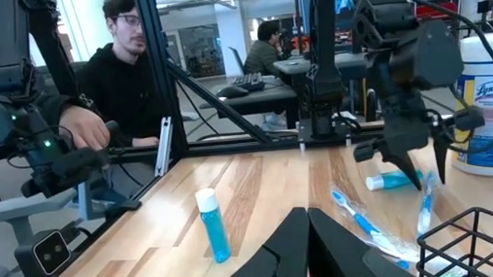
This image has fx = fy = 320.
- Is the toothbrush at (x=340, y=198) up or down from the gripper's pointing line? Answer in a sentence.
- To aim directly at the toothbrush at (x=340, y=198), the end effector must shift, in its own frame, down.
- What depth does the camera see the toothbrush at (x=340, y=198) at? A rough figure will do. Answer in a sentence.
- The toothbrush at (x=340, y=198) lies at roughly 49 cm from the camera.
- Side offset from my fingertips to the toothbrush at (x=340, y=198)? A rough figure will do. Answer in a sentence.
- The arm's lateral step to align the jaws with the toothbrush at (x=340, y=198) is 9 cm right.
